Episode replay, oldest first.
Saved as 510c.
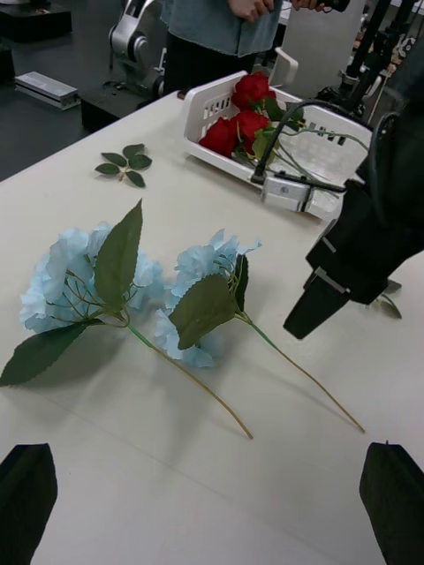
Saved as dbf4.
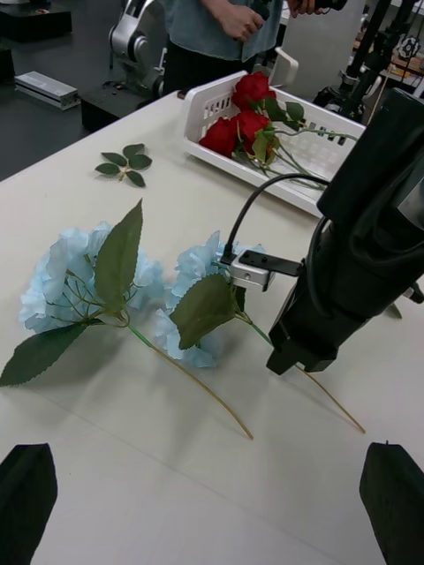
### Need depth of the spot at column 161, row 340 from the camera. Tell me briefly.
About 415 mm from the camera.

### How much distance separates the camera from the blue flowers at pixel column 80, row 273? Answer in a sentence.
It's roughly 355 mm from the lens.

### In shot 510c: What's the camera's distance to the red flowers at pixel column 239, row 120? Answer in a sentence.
The camera is 694 mm from the red flowers at pixel column 239, row 120.

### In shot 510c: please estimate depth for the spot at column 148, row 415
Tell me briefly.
353 mm from the camera.

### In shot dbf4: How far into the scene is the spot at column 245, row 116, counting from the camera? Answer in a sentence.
It's about 702 mm away.

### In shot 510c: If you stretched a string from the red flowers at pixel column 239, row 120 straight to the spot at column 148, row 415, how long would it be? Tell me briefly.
Roughly 588 mm.

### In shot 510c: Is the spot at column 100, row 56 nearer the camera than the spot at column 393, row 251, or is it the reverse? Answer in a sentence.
It looks like the spot at column 393, row 251 is nearer.

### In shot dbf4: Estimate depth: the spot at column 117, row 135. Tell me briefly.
Roughly 724 mm.

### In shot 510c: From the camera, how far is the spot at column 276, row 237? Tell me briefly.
Approximately 599 mm.

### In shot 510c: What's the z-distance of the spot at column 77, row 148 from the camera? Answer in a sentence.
That's 660 mm.

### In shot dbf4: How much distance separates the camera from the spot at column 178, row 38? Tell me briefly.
Somewhere near 1101 mm.

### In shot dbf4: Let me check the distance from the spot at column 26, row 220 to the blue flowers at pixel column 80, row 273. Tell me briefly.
216 mm

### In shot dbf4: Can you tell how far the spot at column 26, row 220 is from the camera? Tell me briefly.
Roughly 502 mm.

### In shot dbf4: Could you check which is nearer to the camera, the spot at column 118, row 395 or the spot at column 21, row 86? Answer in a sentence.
The nearer one is the spot at column 118, row 395.

